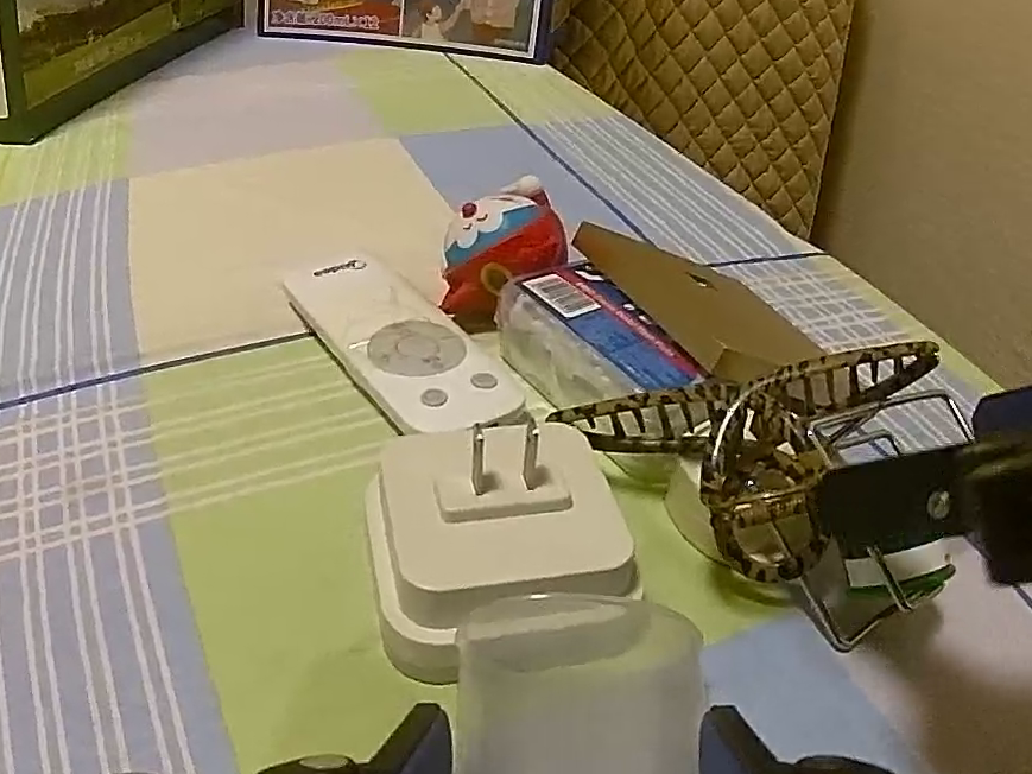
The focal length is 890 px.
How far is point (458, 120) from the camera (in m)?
0.47
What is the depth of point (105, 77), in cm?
45.5
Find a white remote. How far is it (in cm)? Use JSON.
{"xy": [401, 342], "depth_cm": 28.0}
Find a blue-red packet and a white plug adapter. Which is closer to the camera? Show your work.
Blue-red packet: pixel (603, 336), depth ≈ 26.9 cm
White plug adapter: pixel (502, 526), depth ≈ 20.5 cm
Depths: 20.5 < 26.9
Answer: white plug adapter
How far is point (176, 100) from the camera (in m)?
0.47
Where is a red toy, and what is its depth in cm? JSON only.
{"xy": [502, 247], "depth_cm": 29.4}
